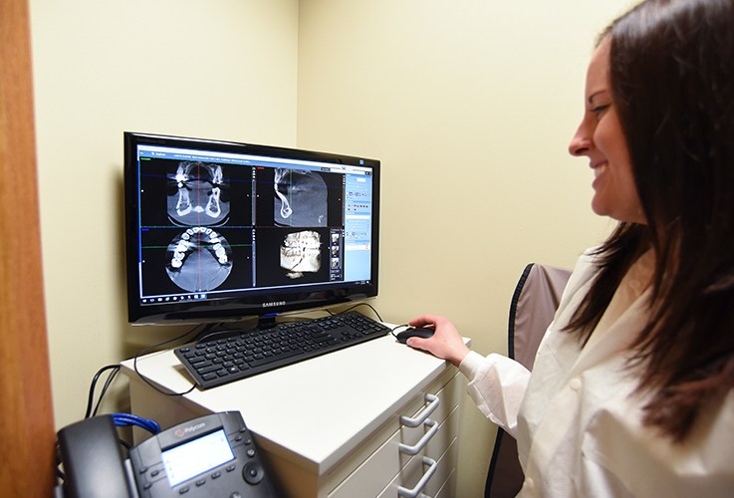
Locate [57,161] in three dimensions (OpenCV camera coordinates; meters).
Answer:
(-0.67, -0.19, 0.80)

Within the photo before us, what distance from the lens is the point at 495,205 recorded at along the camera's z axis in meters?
1.11

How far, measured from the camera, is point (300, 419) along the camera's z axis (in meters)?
0.63

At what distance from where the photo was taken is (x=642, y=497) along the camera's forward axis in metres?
0.48

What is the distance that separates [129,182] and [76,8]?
392mm

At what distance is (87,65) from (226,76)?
39 centimetres

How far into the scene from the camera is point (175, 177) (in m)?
0.89

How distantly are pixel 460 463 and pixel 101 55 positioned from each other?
1.53 m

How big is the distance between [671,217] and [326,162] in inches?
34.0

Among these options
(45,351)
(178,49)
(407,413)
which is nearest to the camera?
(45,351)

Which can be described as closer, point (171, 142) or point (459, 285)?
point (171, 142)

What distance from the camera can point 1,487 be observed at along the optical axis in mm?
379

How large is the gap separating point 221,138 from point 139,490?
95cm

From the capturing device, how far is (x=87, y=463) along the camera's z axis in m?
0.48

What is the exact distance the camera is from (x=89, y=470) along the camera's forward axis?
0.48 metres

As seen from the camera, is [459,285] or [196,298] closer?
[196,298]

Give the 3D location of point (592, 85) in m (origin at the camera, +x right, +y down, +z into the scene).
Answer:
(0.35, -0.25, 0.57)

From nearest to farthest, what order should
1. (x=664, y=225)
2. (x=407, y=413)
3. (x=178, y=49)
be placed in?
1. (x=664, y=225)
2. (x=407, y=413)
3. (x=178, y=49)

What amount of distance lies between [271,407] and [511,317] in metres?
0.67

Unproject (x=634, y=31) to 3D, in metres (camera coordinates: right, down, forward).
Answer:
(0.35, -0.28, 0.48)

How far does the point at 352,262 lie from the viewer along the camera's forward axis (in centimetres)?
123

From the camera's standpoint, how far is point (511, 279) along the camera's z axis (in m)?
1.11

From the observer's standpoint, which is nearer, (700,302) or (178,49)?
(700,302)
